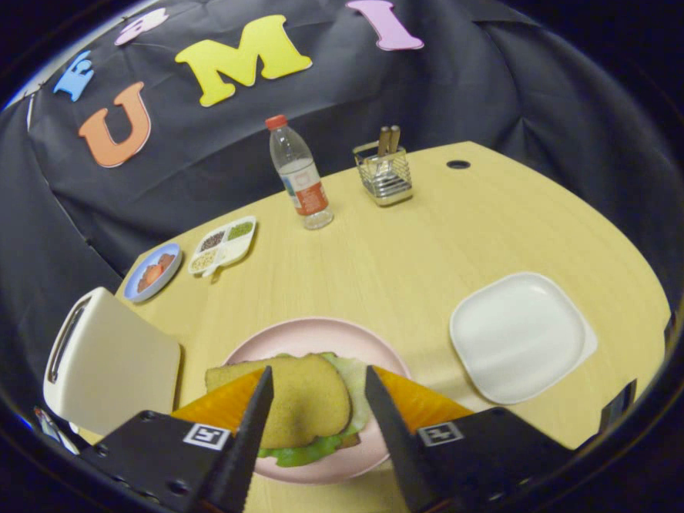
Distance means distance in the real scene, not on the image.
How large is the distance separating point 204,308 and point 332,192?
0.381 meters

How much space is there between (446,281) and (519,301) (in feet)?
0.312

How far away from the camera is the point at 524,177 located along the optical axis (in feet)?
1.288

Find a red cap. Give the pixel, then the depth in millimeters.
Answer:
(277, 122), 313 millimeters

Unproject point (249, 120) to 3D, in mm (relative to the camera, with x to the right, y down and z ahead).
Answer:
(-266, -465, 590)

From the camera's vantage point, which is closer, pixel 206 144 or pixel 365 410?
pixel 365 410

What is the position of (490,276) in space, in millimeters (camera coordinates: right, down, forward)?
(177, 27, 256)

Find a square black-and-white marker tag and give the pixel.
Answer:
(206,436)

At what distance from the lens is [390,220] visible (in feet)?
1.305

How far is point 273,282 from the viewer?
0.360 meters

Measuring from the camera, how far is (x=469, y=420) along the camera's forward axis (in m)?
0.064

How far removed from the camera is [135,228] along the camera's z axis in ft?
2.199

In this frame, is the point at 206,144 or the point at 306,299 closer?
the point at 306,299

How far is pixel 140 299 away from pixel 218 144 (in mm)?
548

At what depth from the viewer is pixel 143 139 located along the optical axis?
0.510m

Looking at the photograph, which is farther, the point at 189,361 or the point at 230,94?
the point at 230,94

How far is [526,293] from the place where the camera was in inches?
8.40

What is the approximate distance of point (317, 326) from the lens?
9.75 inches

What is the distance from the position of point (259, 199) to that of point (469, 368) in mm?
767
